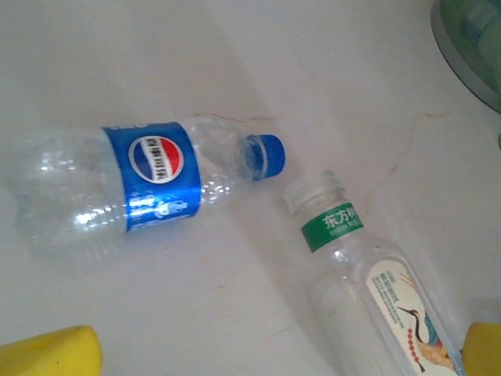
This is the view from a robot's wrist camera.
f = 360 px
Measured horizontally, which is nearer the left border of the photo: the green label seen at (x=339, y=222) or the blue-labelled bottle seen at (x=90, y=186)?
Answer: the blue-labelled bottle
For someone standing behind the camera and facing the same way, is the small bottle seen at (x=371, y=303) to their left or right of the blue-labelled bottle seen at (x=90, y=186)?
Answer: right
Which way would a fan aimed from the small bottle seen at (x=371, y=303) at the blue Pepsi label seen at (x=156, y=158) push the air, left or right as seen by the camera?
Answer: left
Looking from the camera, should the label 'the green label seen at (x=339, y=222) is on the right of the blue Pepsi label seen at (x=156, y=158)' be rejected?
Answer: no
If the image were displayed upside down on a monitor, which of the blue Pepsi label seen at (x=156, y=158) or the small bottle seen at (x=371, y=303) would a viewer see further up the screen?
Answer: the small bottle
